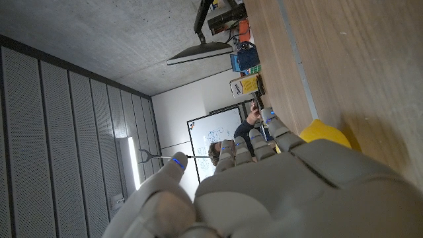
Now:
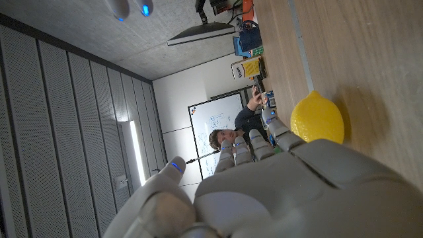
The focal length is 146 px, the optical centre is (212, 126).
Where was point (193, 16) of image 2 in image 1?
[191, 36]
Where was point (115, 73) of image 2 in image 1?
[115, 90]
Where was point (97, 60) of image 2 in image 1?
[97, 78]
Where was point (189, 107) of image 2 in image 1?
[188, 122]
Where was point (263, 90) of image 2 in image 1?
[262, 106]
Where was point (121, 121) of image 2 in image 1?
[119, 138]
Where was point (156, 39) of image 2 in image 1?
[156, 57]
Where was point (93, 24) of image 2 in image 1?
[95, 45]
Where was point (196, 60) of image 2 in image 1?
[195, 76]
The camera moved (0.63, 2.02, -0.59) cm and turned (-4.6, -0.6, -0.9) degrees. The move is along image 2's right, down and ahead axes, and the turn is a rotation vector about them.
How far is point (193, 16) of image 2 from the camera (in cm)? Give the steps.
Same point in image 1: (191, 36)
Lens distortion: small, but non-square pixels can throw off triangulation
Estimated depth: about 136.8 cm
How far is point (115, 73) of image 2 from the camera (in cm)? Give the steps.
Same point in image 1: (115, 90)
Lens distortion: small
Corrected for the turn = (115, 90) rotated by (4.6, 0.6, 0.9) degrees = (116, 76)
Parallax in y = 76 - 73 = 3 px, too small to triangulate
Estimated depth: about 184.2 cm
